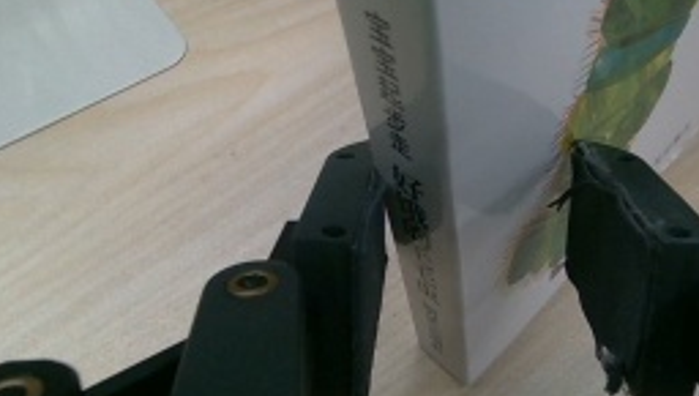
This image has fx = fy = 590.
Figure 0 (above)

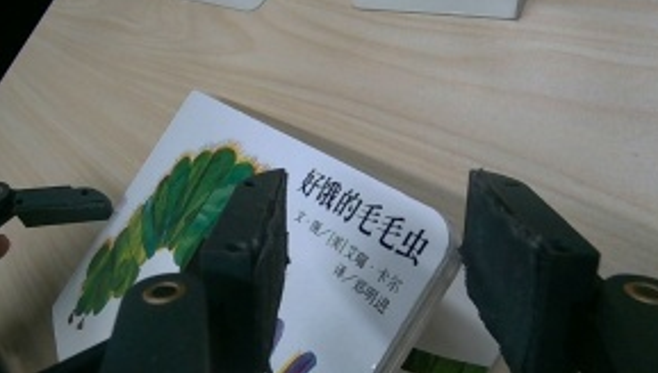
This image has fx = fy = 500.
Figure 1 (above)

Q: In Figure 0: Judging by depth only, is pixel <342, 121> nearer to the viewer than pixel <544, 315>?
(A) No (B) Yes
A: A
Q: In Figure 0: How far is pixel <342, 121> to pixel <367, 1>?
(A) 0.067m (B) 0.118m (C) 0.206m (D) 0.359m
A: B
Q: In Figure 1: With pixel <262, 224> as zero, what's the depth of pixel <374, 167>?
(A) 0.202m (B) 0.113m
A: B
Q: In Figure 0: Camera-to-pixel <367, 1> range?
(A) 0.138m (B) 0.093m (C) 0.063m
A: C
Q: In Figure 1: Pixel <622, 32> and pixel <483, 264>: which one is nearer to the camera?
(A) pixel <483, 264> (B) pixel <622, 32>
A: A
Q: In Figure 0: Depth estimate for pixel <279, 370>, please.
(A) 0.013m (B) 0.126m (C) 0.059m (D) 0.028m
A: C
